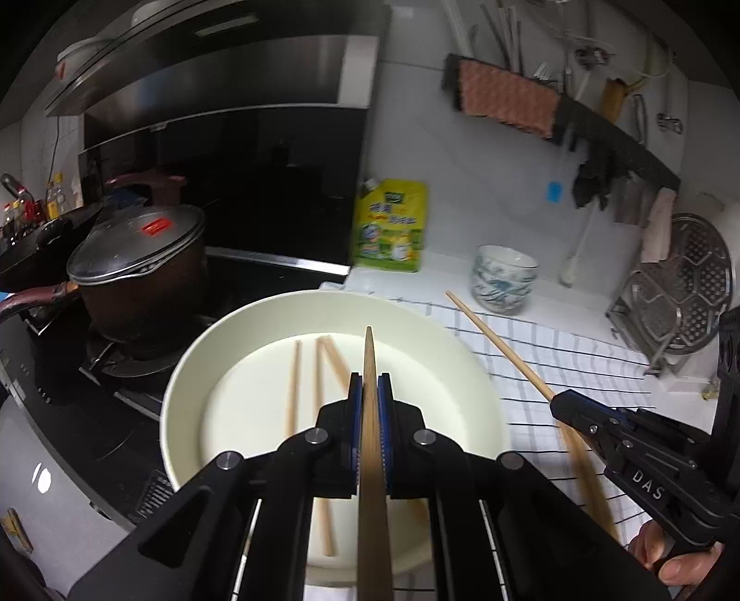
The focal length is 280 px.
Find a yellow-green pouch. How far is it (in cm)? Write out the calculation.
Position in the image: (391, 227)
Opposite edges: (385, 270), (394, 179)
Size in the image = sqrt((394 - 385)^2 + (270 - 179)^2) = 91 px
Physical size: about 17.7 cm
Depth = focal length * physical size / size in the image = 280 * 17.7 / 91 = 54.5 cm
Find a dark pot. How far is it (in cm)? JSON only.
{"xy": [139, 278], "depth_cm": 19.8}
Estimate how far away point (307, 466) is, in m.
0.065
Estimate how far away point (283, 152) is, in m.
0.406
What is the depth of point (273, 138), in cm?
39.3
